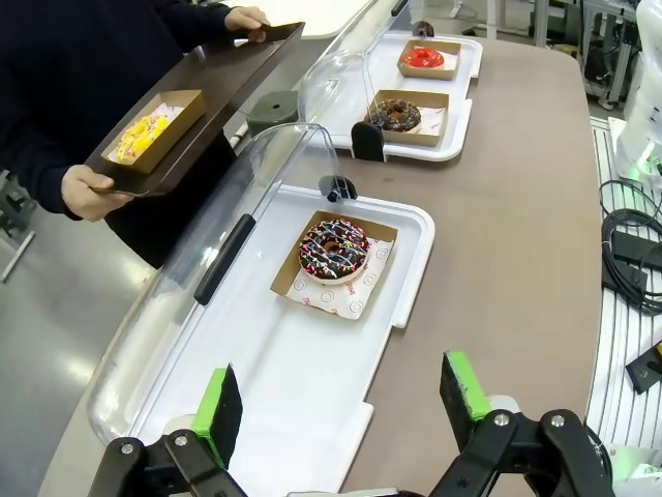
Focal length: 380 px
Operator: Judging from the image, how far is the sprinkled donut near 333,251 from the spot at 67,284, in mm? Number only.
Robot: 2137
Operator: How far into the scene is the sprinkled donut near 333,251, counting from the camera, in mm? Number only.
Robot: 497
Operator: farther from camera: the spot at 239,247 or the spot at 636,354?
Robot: spot at 636,354
